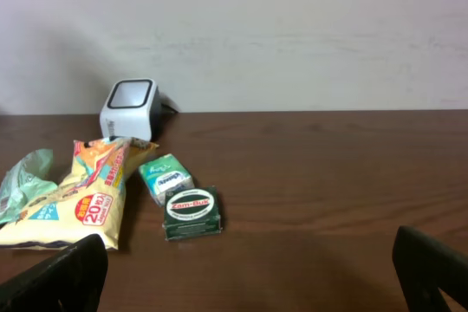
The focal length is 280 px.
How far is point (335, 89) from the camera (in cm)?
57.6
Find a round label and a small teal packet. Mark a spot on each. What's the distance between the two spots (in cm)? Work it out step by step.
Round label: pixel (190, 204), depth ~ 32.6 cm
Small teal packet: pixel (24, 185), depth ~ 34.5 cm
Offset across the image ~ 21.0 cm
Depth offset = 34.5 - 32.6 = 1.9 cm
Total distance = sqrt(offset across the image**2 + depth offset**2) = sqrt(21.0**2 + 1.9**2) = 21.1 cm
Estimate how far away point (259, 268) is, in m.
0.278
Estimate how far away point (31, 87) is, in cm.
61.6
